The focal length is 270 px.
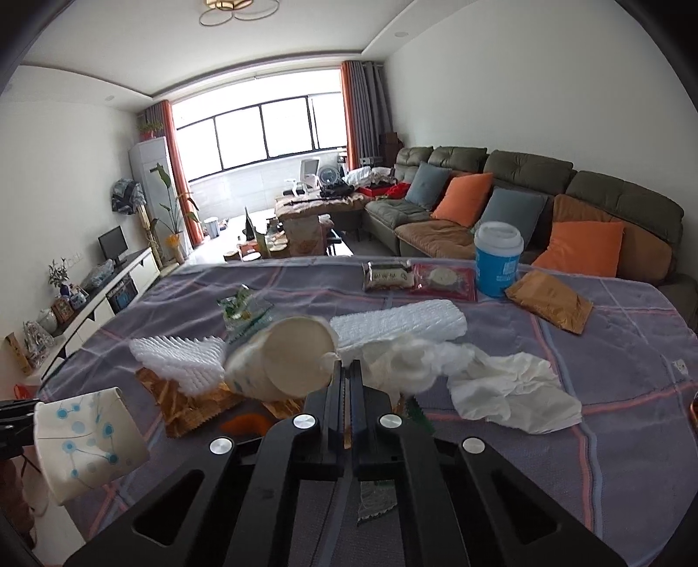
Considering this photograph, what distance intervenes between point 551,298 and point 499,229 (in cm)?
10.4

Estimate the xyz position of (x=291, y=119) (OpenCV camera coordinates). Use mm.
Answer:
(-943, -3214, 3917)

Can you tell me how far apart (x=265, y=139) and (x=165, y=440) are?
5.016 metres

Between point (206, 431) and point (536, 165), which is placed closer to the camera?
point (206, 431)

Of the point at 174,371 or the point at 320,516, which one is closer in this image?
the point at 320,516

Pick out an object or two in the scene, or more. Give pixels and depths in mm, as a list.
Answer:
- green wrapper (240, 309): 275 mm
- blue lidded cup (497, 261): 258 mm
- crumpled white tissue (406, 362): 142 mm
- gold wrapper (188, 405): 171 mm
- brown packet (550, 301): 241 mm
- orange scrap (244, 423): 172 mm

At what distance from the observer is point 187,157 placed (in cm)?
368.7

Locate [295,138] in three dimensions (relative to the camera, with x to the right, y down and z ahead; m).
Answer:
(-0.887, -2.901, 4.118)

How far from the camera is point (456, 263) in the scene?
344mm

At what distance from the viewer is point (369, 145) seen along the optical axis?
3.255 metres

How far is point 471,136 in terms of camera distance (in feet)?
5.892

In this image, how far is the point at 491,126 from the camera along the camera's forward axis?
5.000ft

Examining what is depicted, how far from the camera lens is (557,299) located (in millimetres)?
240

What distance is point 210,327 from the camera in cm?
29.1

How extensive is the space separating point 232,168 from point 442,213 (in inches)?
156.99

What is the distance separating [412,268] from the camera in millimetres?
341

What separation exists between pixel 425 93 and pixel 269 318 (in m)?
3.109

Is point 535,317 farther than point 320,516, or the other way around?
point 535,317
